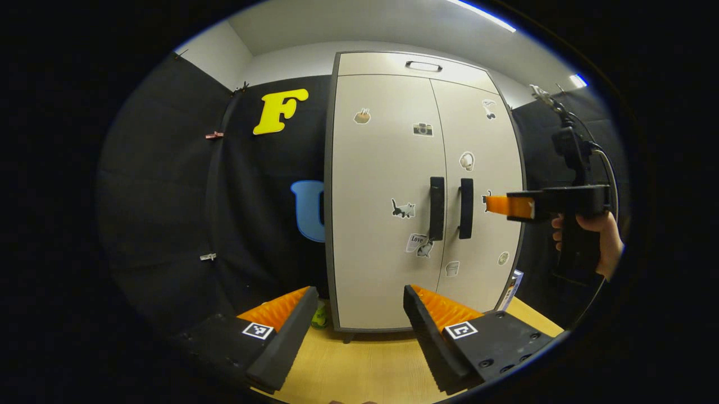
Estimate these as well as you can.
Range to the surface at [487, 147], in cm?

35.5 cm

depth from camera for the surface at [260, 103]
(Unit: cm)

73.3 cm

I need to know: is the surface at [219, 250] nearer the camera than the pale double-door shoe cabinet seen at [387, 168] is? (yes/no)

no

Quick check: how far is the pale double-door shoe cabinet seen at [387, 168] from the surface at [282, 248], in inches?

26.9 in

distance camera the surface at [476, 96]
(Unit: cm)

34.8 cm

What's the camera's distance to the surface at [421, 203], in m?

0.376 m

